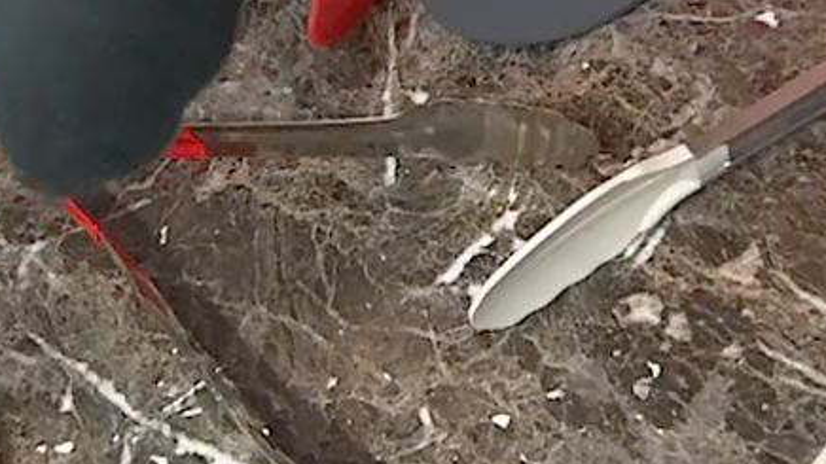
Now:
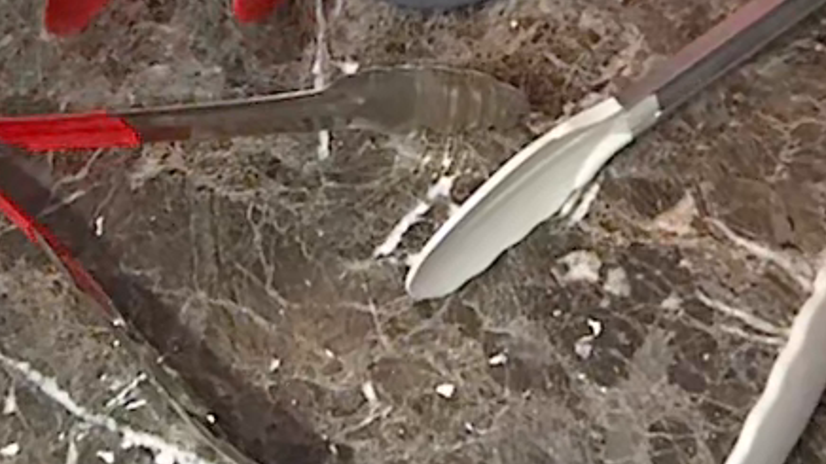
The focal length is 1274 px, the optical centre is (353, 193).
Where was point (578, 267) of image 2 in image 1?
[640, 310]
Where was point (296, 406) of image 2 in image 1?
[351, 425]
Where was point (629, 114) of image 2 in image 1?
[699, 162]
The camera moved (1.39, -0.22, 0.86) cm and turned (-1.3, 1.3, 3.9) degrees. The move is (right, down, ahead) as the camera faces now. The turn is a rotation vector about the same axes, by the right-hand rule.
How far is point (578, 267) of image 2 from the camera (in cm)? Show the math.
Same point in image 1: (640, 310)
Lens distortion: small, but non-square pixels can throw off triangulation
Estimated depth ≈ 43.0 cm
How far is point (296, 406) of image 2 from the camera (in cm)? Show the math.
Same point in image 1: (351, 425)
Lens distortion: small, but non-square pixels can throw off triangulation
Estimated depth ≈ 45.4 cm
